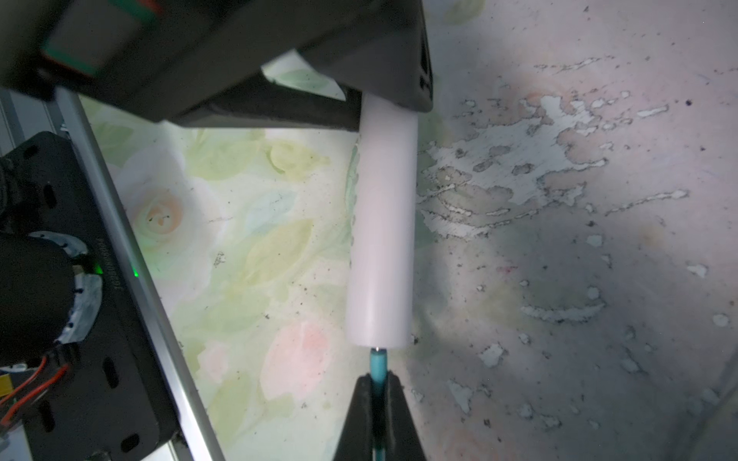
Operator: Figure out whether the spot at pixel 65,96 or the spot at pixel 389,316 is nearer the camera.
Robot: Looks like the spot at pixel 389,316.
Operator: Is the spot at pixel 379,190 out past 3 in from the camera?
Robot: Yes
Operator: distance the spot at pixel 521,335 and the spot at pixel 82,286
Robot: That's roughly 9.1 in.
Operator: Farther one, the spot at pixel 521,335 or the spot at pixel 548,83?
Robot: the spot at pixel 548,83
